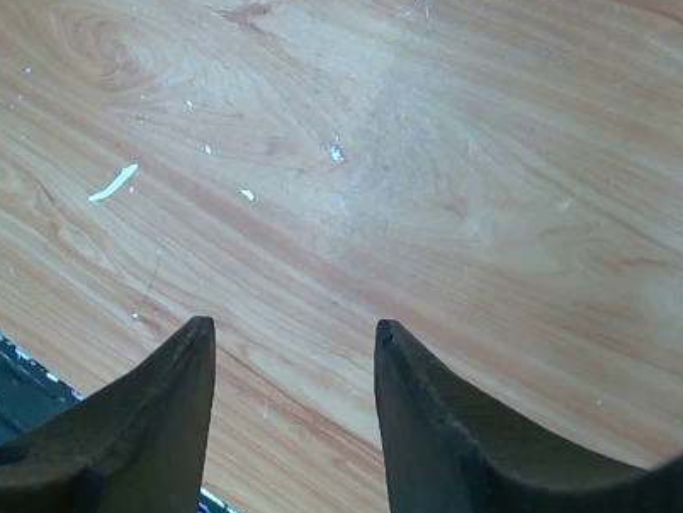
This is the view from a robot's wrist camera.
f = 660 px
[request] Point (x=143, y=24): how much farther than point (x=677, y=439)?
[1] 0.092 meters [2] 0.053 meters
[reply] [2] 0.053 meters
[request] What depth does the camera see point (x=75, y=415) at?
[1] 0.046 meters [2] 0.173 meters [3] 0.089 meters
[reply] [3] 0.089 meters
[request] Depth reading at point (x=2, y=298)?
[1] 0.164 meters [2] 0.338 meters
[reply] [2] 0.338 meters
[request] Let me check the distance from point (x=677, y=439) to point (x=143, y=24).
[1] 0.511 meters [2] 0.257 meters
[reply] [2] 0.257 meters
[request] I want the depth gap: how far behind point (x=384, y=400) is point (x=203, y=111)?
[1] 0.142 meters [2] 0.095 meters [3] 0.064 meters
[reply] [1] 0.142 meters
